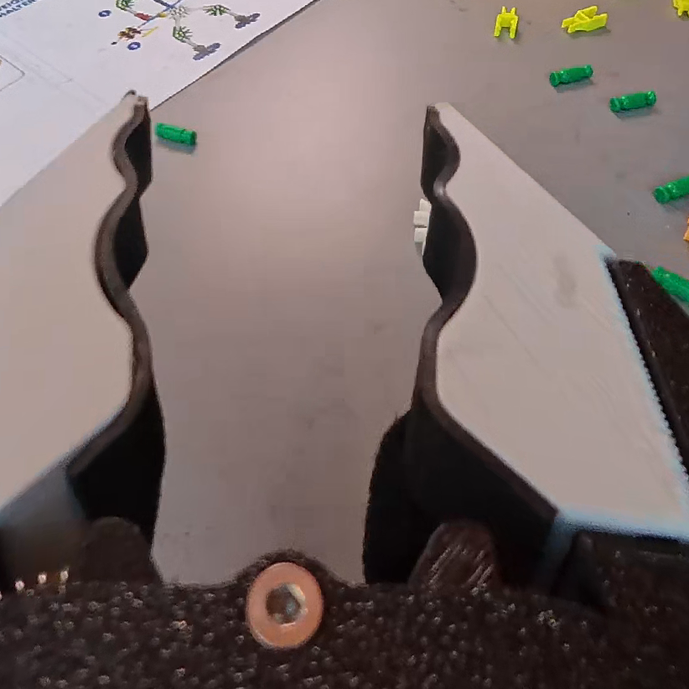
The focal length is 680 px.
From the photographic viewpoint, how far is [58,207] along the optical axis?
97mm

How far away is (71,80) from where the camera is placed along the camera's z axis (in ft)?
0.949

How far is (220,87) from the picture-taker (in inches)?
11.25

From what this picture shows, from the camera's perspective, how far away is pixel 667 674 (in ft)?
0.190

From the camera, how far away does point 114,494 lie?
0.076m

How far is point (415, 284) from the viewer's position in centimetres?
23.2

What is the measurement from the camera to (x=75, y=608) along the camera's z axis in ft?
0.188

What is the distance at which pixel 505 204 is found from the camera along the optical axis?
0.339ft
